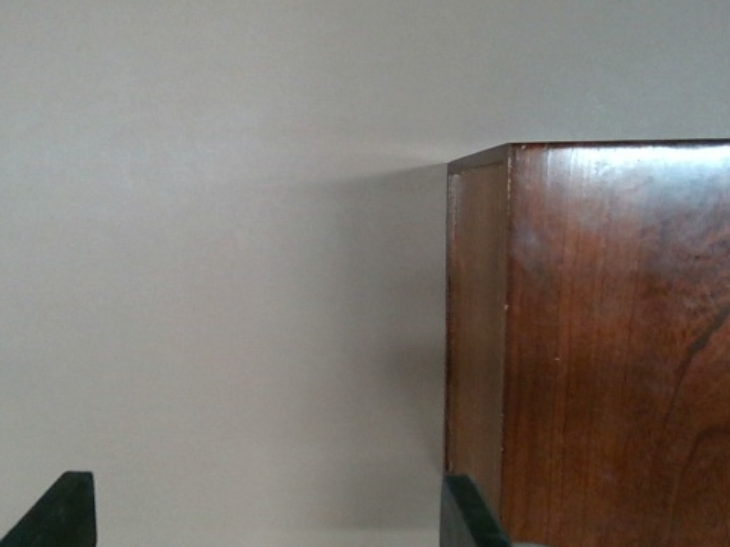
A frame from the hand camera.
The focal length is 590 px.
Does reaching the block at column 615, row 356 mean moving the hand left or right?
right
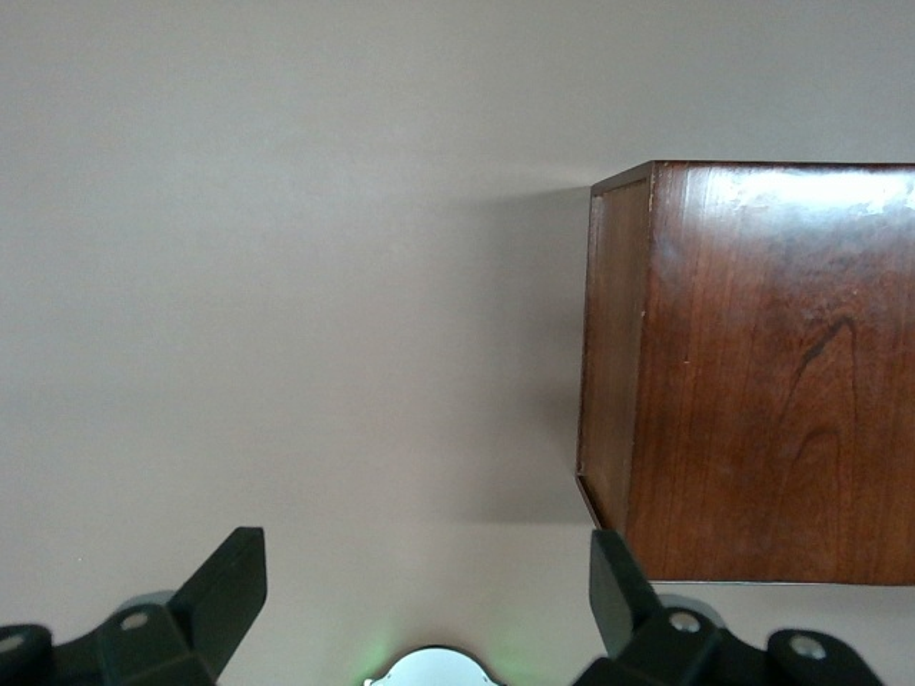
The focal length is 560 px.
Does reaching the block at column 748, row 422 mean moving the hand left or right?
right
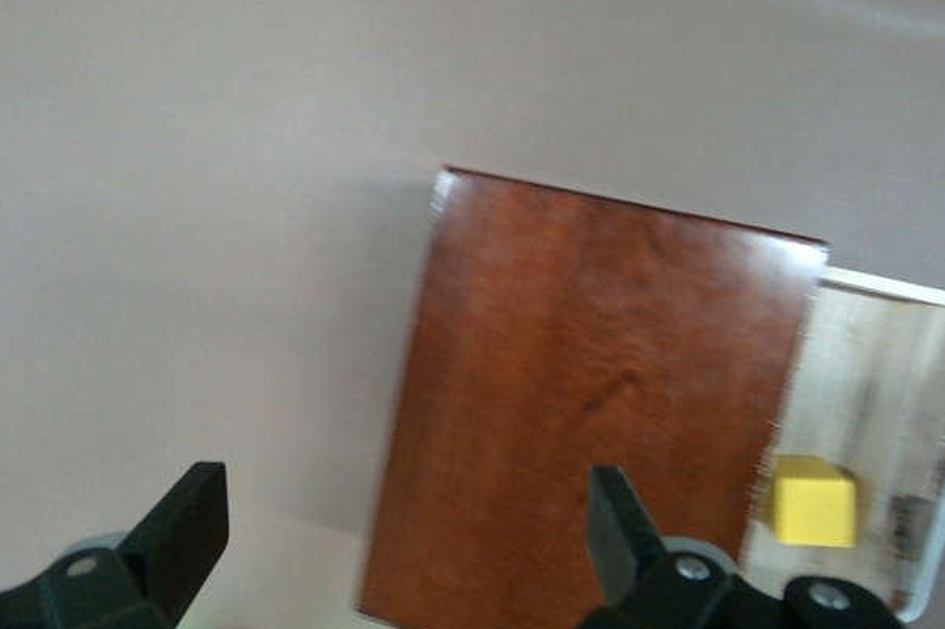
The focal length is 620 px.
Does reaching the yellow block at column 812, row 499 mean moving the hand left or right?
right
